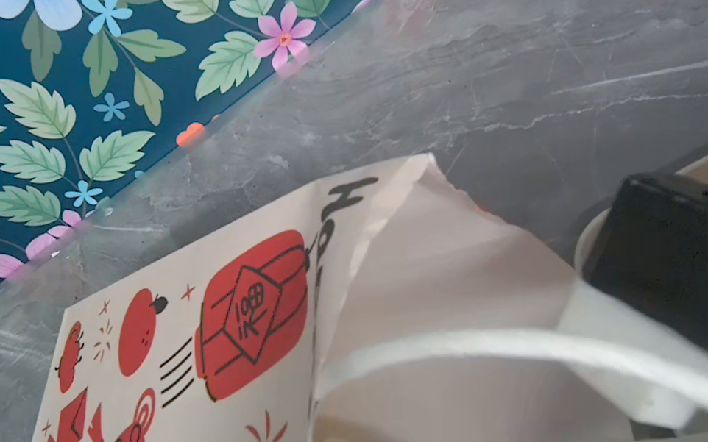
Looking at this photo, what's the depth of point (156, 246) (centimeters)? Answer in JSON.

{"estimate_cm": 43.0}

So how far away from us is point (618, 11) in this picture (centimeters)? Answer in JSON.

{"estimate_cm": 36.2}

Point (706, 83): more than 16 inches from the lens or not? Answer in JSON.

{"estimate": false}

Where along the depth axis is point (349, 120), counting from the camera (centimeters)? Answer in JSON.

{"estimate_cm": 41.0}

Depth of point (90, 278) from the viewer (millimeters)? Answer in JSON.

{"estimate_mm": 443}

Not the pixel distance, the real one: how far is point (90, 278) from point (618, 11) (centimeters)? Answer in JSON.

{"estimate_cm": 47.4}

